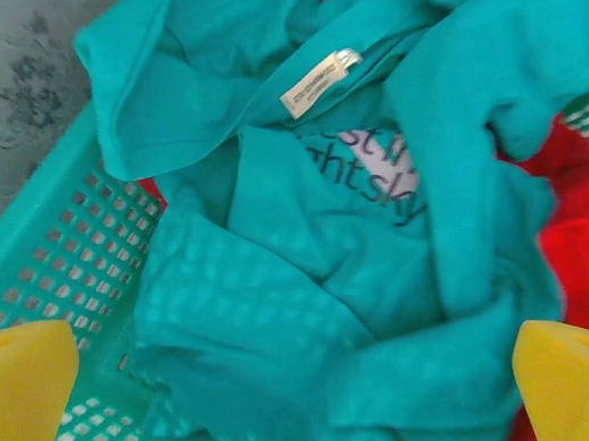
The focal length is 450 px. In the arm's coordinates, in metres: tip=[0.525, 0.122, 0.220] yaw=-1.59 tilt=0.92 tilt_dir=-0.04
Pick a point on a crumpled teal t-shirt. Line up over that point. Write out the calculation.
Crumpled teal t-shirt: at (317, 246)
Where the gripper would land: (286, 381)
Gap right in the picture ≈ 0.015 m
Gap up in the picture ≈ 0.062 m
Picture right, in the arm's axes = (cos(yaw), sin(yaw)) = (cos(-1.59), sin(-1.59)) = (-0.019, -1.000)
Picture up, in the arm's axes = (-sin(yaw), cos(yaw)) = (1.000, -0.019)
Move = gap right * picture right + gap up * picture up = 0.015 * (-0.019, -1.000) + 0.062 * (1.000, -0.019) = (0.062, -0.016) m
New position = tip + move = (0.525, 0.122) + (0.062, -0.016) = (0.587, 0.106) m
Distance to move = sqrt(0.062^2 + (-0.016)^2) = 0.064 m
Already lined up (within 0.02 m)? 0.064 >= 0.02, so no
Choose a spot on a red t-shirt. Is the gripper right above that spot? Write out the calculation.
Red t-shirt: at (586, 211)
Where the gripper would land: (286, 381)
Gap right in the picture ≈ 0.127 m
Gap up in the picture ≈ 0.063 m
Picture right, in the arm's axes = (cos(yaw), sin(yaw)) = (cos(-1.59), sin(-1.59)) = (-0.019, -1.000)
Picture up, in the arm's axes = (-sin(yaw), cos(yaw)) = (1.000, -0.019)
Move = gap right * picture right + gap up * picture up = 0.127 * (-0.019, -1.000) + 0.063 * (1.000, -0.019) = (0.061, -0.128) m
New position = tip + move = (0.525, 0.122) + (0.061, -0.128) = (0.586, -0.006) m
Distance to move = sqrt(0.061^2 + (-0.128)^2) = 0.142 m
Lined up (within 0.02 m)? 0.142 >= 0.02, so no
